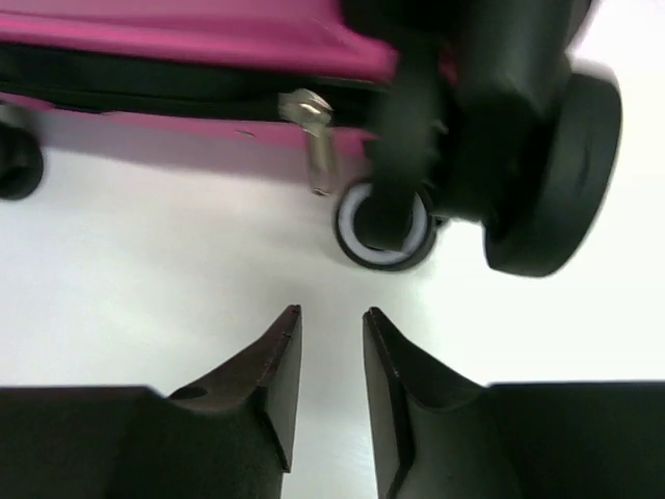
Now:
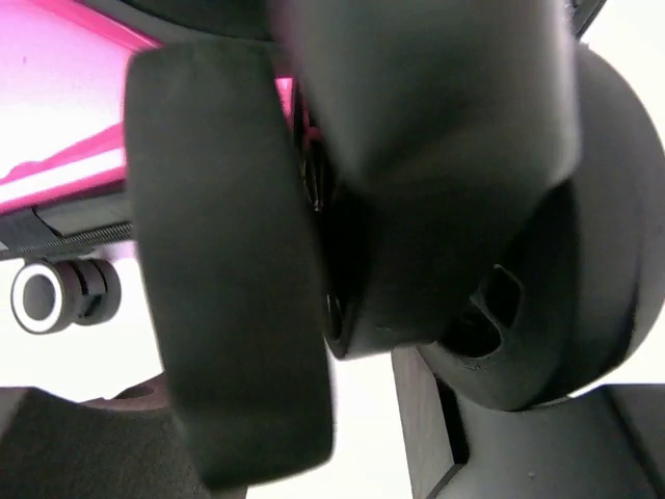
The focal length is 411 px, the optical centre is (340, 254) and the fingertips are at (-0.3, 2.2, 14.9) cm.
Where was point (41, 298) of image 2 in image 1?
out of view
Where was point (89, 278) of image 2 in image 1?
[19, 145]
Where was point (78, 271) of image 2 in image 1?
[8, 135]
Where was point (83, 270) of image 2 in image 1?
[15, 136]
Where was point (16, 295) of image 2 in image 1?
out of view
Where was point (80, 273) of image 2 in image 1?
[9, 138]
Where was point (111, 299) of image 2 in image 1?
[32, 176]
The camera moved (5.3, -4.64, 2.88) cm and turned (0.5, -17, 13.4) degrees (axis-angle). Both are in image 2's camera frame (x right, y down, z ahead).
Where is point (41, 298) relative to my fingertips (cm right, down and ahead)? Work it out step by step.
In image 1: out of view, so can't triangulate
Estimated depth ≈ 27.1 cm
Right of the camera ≈ -20.1 cm
Down from the camera ≈ 3.0 cm
Offset = (right, down, depth) − fingertips = (-20.1, 3.0, 27.1) − (-0.3, 2.2, 14.9) = (-19.8, 0.8, 12.2) cm
Between the fingers? no
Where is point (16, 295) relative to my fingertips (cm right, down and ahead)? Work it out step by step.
In image 1: out of view, so can't triangulate
Estimated depth ≈ 26.7 cm
Right of the camera ≈ -21.4 cm
Down from the camera ≈ 2.7 cm
Offset = (right, down, depth) − fingertips = (-21.4, 2.7, 26.7) − (-0.3, 2.2, 14.9) = (-21.1, 0.5, 11.8) cm
Between the fingers? no
